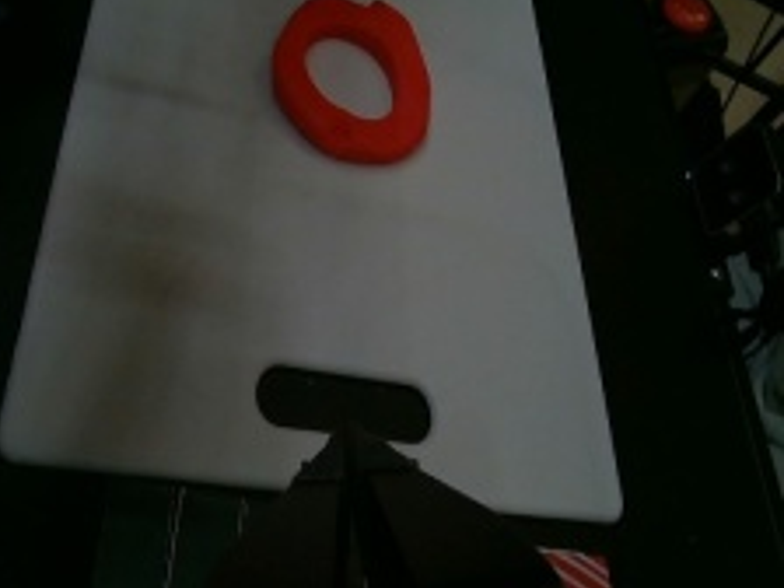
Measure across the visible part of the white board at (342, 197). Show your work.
True size ≈ 27.4 cm
Edges: (58, 168), (573, 221)
Size in the image = √((573 − 58)² + (221 − 168)²) = 518 px
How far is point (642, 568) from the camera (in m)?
0.26
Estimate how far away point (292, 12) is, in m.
0.32
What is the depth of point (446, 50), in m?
0.34
